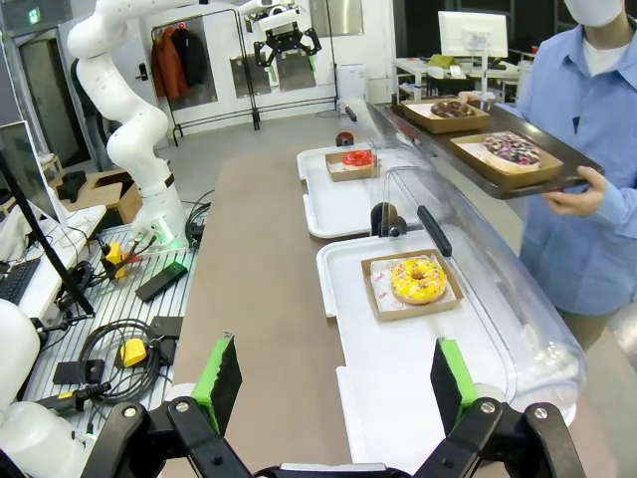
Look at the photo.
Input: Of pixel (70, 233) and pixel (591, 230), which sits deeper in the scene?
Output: Pixel (70, 233)
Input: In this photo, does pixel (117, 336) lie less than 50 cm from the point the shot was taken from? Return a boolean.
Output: False
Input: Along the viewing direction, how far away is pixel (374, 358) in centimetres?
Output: 50.4 cm
